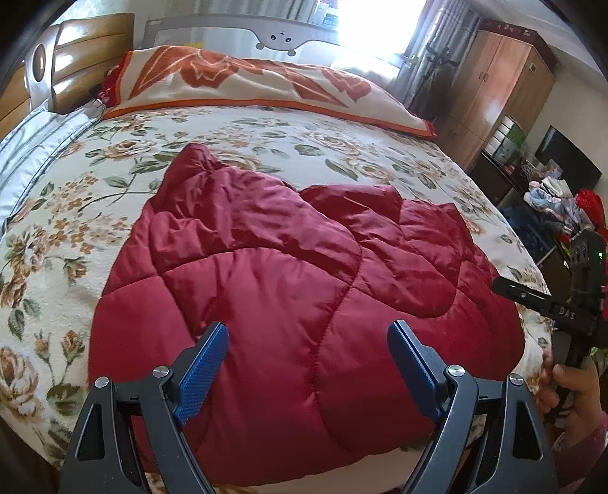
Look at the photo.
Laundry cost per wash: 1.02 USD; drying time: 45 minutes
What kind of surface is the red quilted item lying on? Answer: It is lying on a bed with a floral-patterned cover.
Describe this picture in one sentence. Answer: A red quilted padded item lies on a bed with a floral cover, with black and blue gripper jaws in front of it and a hand holding a black device at the right.
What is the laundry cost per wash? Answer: The laundry cost per wash is 1.02 USD.
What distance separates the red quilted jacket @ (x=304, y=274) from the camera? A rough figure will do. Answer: 19 centimeters
